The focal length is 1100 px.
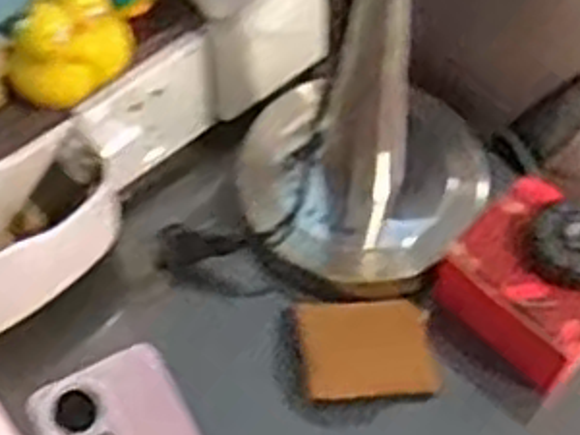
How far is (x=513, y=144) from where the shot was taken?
0.71 meters

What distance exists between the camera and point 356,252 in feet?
2.18

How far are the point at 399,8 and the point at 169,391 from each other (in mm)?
245

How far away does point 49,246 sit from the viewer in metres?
0.59

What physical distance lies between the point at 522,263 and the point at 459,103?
15.5 centimetres

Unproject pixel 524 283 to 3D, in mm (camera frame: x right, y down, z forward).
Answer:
(126, 35, 599)

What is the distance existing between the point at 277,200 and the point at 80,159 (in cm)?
13.4

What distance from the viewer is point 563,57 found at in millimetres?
1229

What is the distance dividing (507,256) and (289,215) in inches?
5.25

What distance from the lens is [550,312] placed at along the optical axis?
593mm

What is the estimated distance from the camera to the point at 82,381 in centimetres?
61.4

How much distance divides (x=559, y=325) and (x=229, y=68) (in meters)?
0.24

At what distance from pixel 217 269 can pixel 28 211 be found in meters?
0.15

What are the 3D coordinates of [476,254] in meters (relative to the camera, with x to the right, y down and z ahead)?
(0.101, 0.020, 0.606)

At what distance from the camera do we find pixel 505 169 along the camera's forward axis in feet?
2.32

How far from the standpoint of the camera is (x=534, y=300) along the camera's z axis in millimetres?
595

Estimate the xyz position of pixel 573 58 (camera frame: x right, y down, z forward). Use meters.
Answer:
(0.313, -0.176, 1.230)

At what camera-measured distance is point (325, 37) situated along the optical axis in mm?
698
